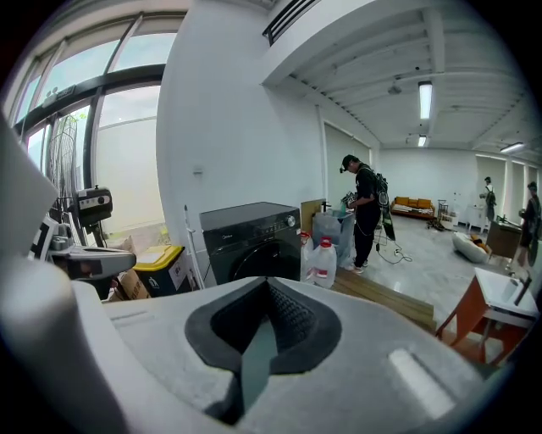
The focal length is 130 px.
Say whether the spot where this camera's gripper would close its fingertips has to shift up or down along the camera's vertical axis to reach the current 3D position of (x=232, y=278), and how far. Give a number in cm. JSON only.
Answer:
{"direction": "down", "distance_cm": 29.3}

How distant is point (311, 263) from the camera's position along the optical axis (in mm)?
1056

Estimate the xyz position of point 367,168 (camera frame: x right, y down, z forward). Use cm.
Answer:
(119.6, -54.8, 126.1)

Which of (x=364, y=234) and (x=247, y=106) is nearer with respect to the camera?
(x=247, y=106)

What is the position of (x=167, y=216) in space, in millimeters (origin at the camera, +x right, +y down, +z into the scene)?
(-929, 28, 983)

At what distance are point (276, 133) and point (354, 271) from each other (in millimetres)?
2194

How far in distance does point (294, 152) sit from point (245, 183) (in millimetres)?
868

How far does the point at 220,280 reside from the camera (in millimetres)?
593

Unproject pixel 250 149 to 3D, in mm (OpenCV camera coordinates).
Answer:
(-208, -713, 1323)

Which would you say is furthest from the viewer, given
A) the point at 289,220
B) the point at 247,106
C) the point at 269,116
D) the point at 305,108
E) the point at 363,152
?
the point at 363,152

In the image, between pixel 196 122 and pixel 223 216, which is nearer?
pixel 223 216

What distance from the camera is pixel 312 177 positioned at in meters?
1.932

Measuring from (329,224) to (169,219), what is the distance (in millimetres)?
1940

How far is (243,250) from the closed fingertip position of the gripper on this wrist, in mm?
555

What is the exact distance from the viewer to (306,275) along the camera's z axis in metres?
1.047

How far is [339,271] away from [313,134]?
6.948 ft

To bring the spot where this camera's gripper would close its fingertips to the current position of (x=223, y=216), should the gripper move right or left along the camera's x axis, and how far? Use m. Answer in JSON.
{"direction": "left", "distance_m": 0.273}

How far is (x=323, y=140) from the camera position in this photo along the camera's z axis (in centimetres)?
192.9

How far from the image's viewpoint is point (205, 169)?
111.4 cm

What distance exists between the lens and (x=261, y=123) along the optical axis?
1.327m

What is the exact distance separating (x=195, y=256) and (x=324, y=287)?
1.247 metres

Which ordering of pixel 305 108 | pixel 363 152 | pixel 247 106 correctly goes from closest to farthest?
pixel 247 106
pixel 305 108
pixel 363 152

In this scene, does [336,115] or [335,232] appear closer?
[335,232]

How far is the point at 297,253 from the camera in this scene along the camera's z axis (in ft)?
2.785

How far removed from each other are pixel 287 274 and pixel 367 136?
182.87 inches

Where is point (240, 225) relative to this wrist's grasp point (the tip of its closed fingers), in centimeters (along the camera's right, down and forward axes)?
(-12.9, 0.7, 50.0)

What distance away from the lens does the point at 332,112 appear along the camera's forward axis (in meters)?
1.991
